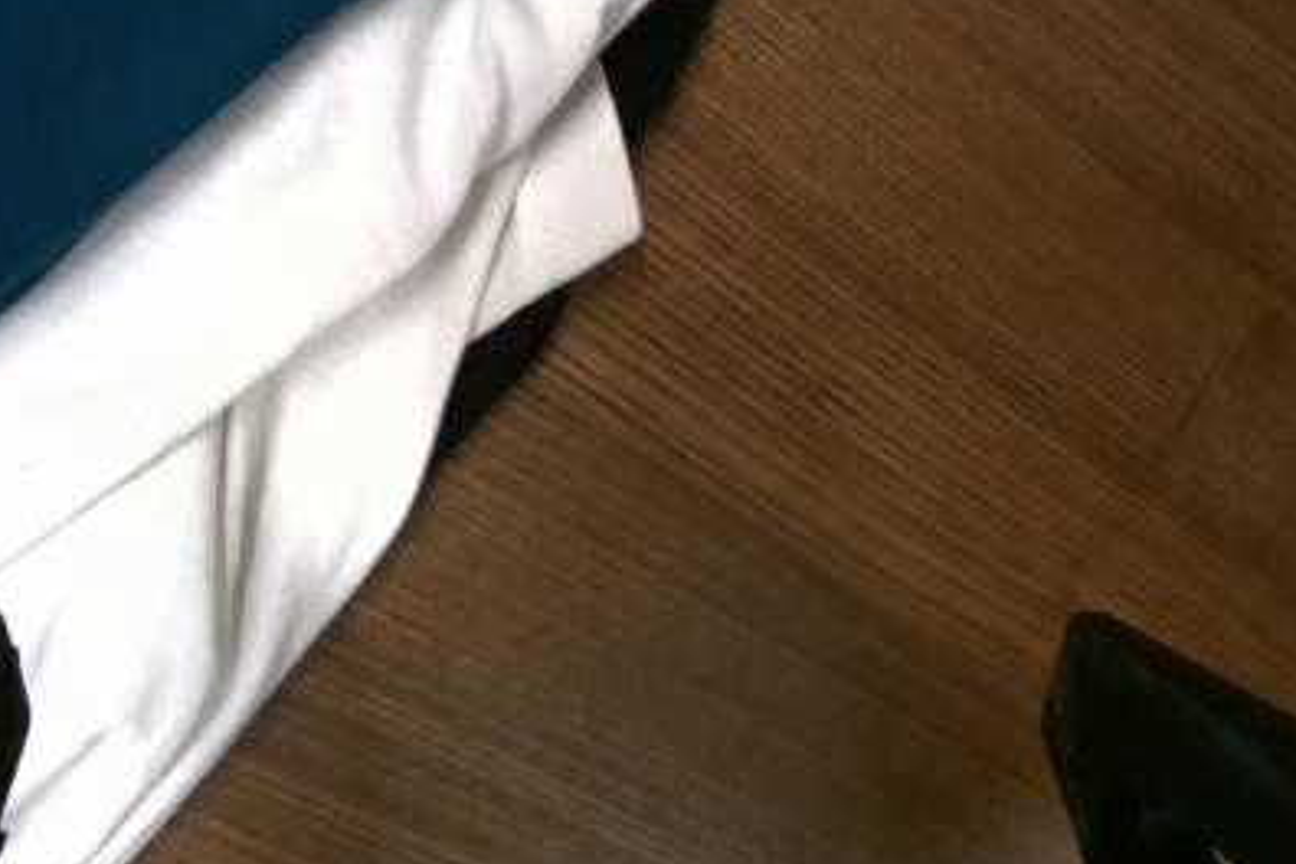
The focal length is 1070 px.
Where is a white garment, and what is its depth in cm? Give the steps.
Position in the image: (139, 482)
Edges: (59, 270), (345, 594)
Span in pixels = sqrt((345 - 59)^2 + (594 - 270)^2) = 432 px
Physical span: about 7.2 cm
Distance from the camera = focal length * physical span / span in pixels = 1070 * 7.2 / 432 = 17.8 cm
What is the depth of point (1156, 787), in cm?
8.0
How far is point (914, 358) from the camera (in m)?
0.215
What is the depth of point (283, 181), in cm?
16.2
